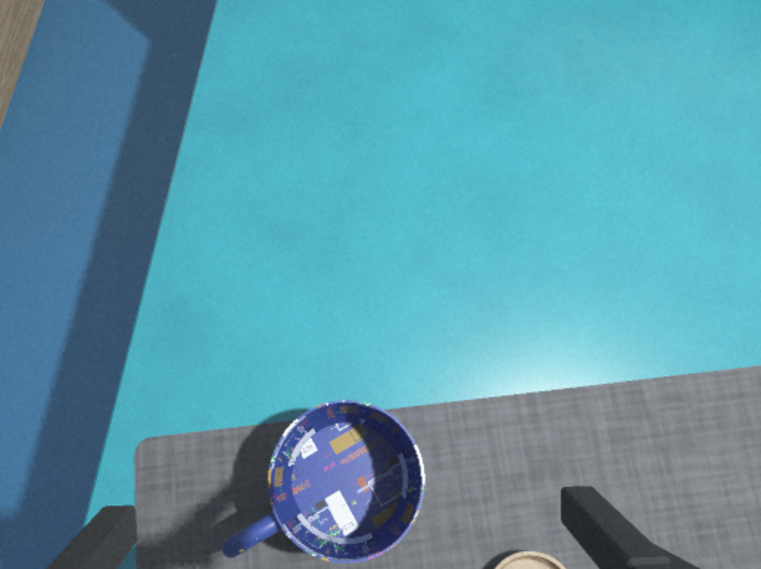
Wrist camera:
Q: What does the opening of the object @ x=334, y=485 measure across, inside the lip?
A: 0.077 m
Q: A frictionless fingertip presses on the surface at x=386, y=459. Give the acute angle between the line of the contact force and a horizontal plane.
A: 90°
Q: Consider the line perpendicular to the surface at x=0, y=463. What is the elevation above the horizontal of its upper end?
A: 90°
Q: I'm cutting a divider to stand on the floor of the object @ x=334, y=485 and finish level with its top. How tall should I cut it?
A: 0.058 m
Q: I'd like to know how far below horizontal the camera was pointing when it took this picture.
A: 73°
